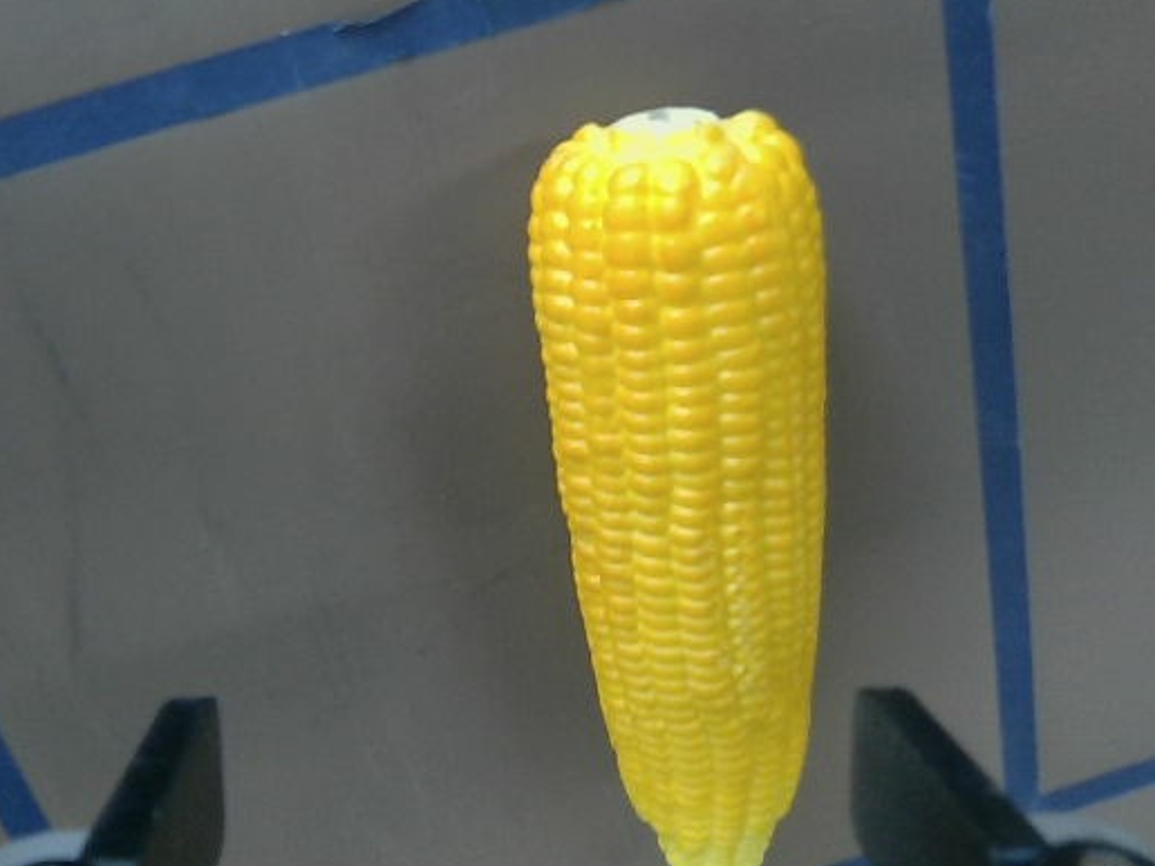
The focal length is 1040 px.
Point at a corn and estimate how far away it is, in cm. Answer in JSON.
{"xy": [677, 242], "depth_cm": 16.3}
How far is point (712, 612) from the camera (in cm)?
18.6
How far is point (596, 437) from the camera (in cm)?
18.2
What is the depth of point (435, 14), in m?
0.188
